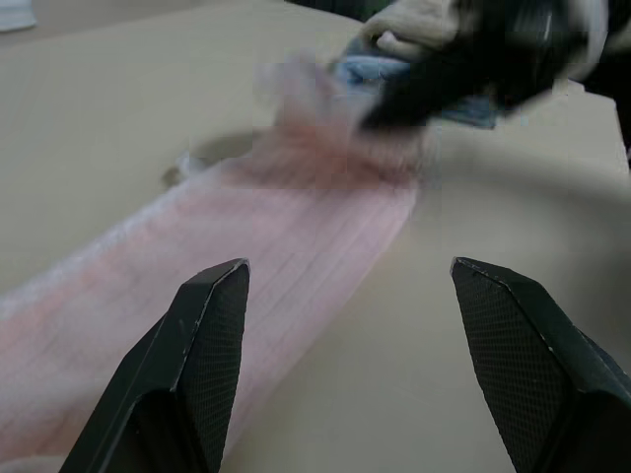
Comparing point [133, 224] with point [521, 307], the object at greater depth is point [133, 224].
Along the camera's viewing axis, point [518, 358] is 7.0 centimeters out.
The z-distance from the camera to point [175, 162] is 25.8 centimeters.
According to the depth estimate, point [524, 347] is 6.8 centimeters from the camera.
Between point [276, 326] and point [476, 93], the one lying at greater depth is point [476, 93].
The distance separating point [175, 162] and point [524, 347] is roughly 24.0 centimeters.
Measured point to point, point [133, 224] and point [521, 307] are 18.6 centimeters apart.
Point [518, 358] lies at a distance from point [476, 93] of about 17.8 centimeters.
